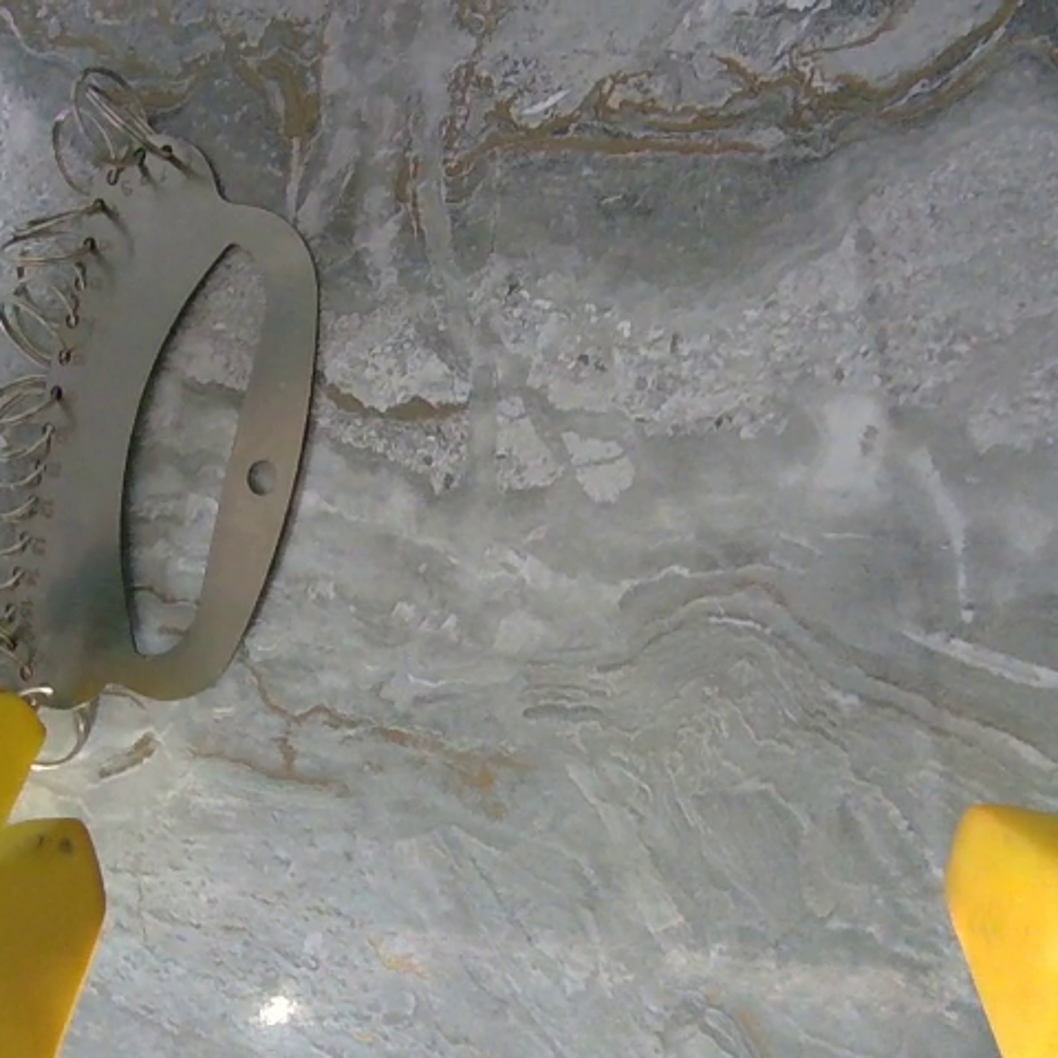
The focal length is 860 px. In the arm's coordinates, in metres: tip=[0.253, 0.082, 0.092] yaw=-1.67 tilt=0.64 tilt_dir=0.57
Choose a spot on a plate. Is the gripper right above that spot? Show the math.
Plate: at (283, 441)
Spot straight below the gripper: (694, 729)
Offset right in the picture ≈ -0.096 m
Offset up in the picture ≈ 0.062 m
Picture right, in the arm's axes = (cos(yaw), sin(yaw)) = (cos(-1.67), sin(-1.67)) = (-0.099, -0.995)
Picture up, in the arm's axes = (-sin(yaw), cos(yaw)) = (0.995, -0.099)
Move = offset right × picture right + offset up × picture up = -0.096 × (-0.099, -0.995) + 0.062 × (0.995, -0.099) = (0.071, 0.089) m
Target = tip + move = (0.253, 0.082) + (0.071, 0.089) = (0.324, 0.171) m
Distance to move = √(0.071² + 0.089²) = 0.114 m
Lined up (within 0.02 m)? 0.114 ≥ 0.02, so no
